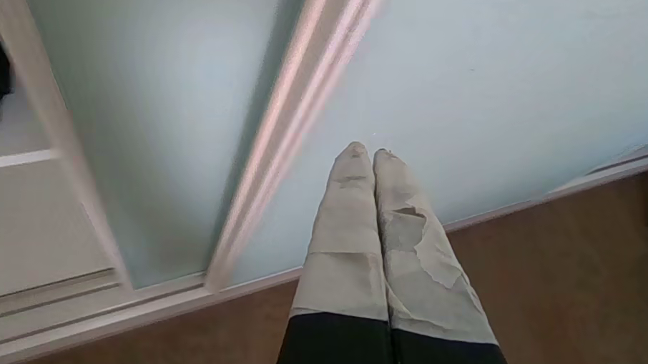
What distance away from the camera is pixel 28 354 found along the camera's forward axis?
0.727 metres

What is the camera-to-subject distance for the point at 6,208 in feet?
2.615

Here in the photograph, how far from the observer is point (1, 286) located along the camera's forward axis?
74.9 centimetres

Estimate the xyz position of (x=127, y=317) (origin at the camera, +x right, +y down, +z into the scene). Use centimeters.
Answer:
(-33.5, 23.1, 78.5)

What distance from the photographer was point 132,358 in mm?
826

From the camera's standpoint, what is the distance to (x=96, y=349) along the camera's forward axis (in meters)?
0.813

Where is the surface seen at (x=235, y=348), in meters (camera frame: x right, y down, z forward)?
(-0.170, 0.320, 0.882)

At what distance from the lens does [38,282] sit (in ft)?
2.516

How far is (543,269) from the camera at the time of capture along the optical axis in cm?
113.1

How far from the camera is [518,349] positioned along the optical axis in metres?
1.045

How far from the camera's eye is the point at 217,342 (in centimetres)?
87.7

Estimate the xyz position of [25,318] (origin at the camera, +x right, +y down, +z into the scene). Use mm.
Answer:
(-484, 222, 743)
